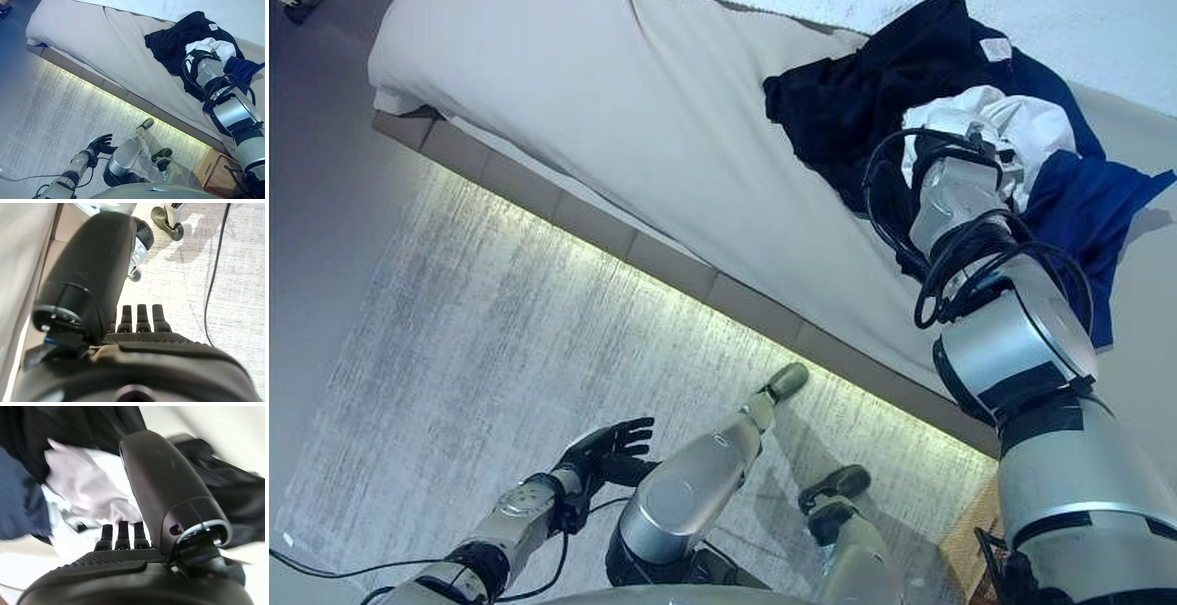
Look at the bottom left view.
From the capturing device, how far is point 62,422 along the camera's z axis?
150mm
